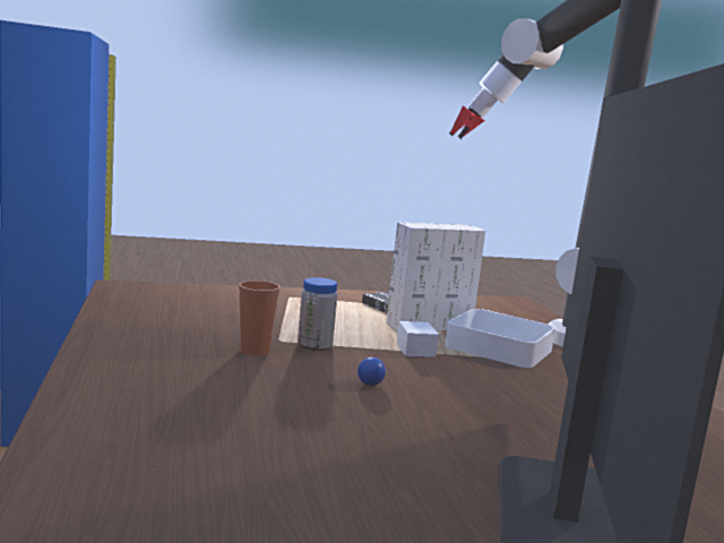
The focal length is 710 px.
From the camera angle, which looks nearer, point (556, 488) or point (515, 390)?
point (556, 488)

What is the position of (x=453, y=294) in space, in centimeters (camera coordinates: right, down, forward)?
(17.9, 4.6, 138.9)

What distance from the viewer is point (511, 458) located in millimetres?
859

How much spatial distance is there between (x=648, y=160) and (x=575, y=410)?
10.05 inches

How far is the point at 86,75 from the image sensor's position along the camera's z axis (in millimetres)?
2017

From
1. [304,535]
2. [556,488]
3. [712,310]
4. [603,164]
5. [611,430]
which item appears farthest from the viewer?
[603,164]

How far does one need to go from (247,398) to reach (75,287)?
134.5 centimetres

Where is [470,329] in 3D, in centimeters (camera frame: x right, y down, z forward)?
(19.4, 10.5, 127.1)

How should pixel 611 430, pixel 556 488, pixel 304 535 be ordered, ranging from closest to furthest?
pixel 611 430
pixel 304 535
pixel 556 488

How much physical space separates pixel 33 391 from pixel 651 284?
6.739 feet

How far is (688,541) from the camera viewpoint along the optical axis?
73.0cm

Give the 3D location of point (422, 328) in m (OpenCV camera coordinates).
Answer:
(0.107, 0.101, 1.252)

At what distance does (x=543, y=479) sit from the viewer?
81.5cm

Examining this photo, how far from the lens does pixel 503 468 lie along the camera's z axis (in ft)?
2.73

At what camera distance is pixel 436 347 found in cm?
123.4

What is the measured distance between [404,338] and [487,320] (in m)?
0.25

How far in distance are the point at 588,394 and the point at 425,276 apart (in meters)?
0.67

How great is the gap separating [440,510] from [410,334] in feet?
1.62

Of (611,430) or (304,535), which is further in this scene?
(304,535)

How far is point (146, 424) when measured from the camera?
0.89 m

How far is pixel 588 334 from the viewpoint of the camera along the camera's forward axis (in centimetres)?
69.0

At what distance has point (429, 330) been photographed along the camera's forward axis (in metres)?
1.24
